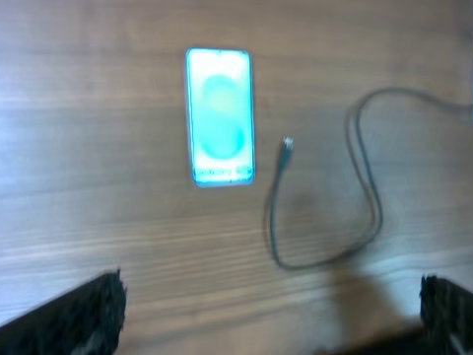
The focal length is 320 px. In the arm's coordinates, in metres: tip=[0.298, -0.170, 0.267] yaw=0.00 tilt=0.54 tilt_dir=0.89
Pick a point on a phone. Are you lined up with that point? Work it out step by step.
Phone: at (221, 127)
Spot straight below the gripper: (188, 196)
Gap right in the image ≈ 0.036 m
Gap up in the image ≈ 0.079 m
Image right, in the arm's axes = (cos(yaw), sin(yaw)) = (cos(0.00), sin(0.00)) = (1.000, 0.000)
Image up, in the arm's axes = (-sin(yaw), cos(yaw)) = (0.000, 1.000)
Move = gap right × image right + gap up × image up = 0.036 × (1.000, 0.000) + 0.079 × (0.000, 1.000) = (0.036, 0.079) m
New position = tip + move = (0.298, -0.170) + (0.036, 0.079) = (0.334, -0.091) m
Distance to move = √(0.036² + 0.079²) = 0.087 m
Lined up (within 0.02 m)? 0.087 ≥ 0.02, so no
